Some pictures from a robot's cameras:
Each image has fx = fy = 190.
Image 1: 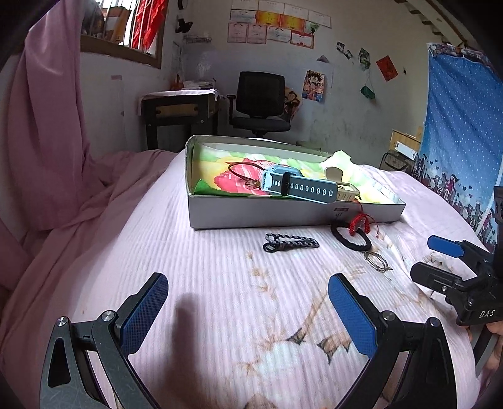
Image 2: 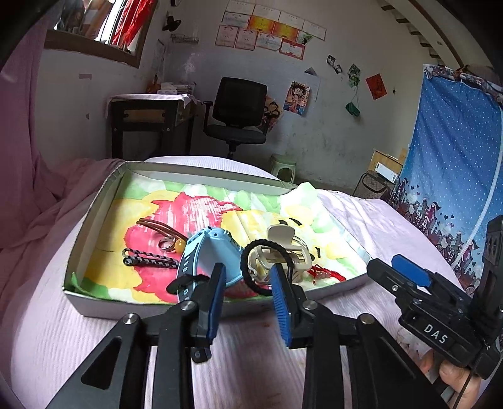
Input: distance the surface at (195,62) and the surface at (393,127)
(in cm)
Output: 277.9
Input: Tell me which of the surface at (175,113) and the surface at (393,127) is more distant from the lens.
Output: surface at (393,127)
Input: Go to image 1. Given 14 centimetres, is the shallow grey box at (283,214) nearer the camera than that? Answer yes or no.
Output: no
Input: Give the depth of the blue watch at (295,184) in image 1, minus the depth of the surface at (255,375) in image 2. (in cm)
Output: 6.4
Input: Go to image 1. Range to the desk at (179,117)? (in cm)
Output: 86.9
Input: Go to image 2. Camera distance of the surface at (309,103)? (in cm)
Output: 183.2
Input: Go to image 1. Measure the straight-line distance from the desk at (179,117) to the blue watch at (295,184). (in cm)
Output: 95.4
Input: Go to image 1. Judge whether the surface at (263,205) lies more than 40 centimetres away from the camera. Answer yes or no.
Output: no
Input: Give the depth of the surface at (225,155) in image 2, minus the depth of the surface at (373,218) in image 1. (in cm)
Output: 175.6
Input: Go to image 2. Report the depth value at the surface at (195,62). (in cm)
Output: 139.5
